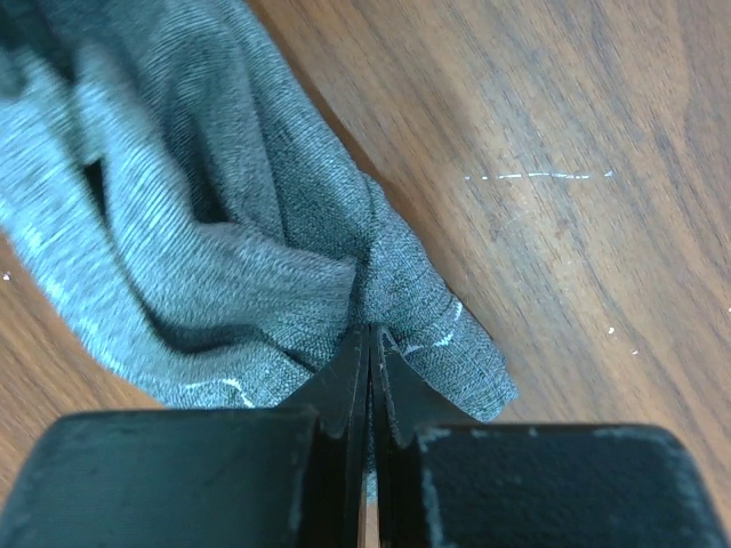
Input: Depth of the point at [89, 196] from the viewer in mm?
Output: 92 mm
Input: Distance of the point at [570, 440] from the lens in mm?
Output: 33 mm
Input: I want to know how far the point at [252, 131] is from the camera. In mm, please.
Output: 128 mm
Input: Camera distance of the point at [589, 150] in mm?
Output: 135 mm
